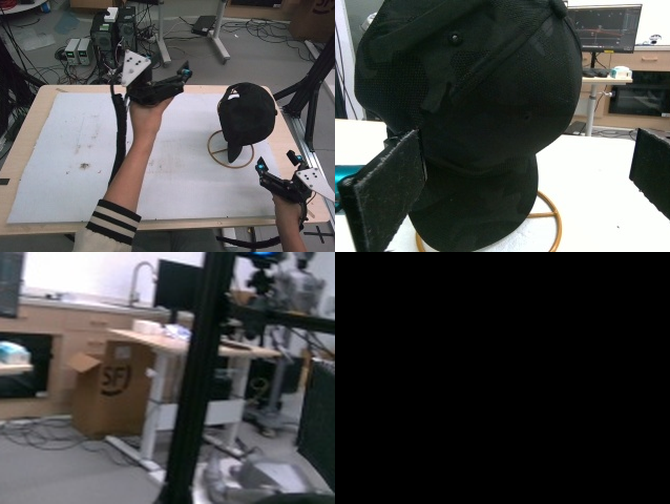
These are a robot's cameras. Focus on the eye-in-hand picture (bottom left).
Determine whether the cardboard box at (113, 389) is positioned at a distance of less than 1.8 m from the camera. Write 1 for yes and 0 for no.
0
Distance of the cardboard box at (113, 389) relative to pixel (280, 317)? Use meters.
1.59 m
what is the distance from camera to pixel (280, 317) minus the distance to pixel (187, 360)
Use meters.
-0.19 m
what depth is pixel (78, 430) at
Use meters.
2.69 m
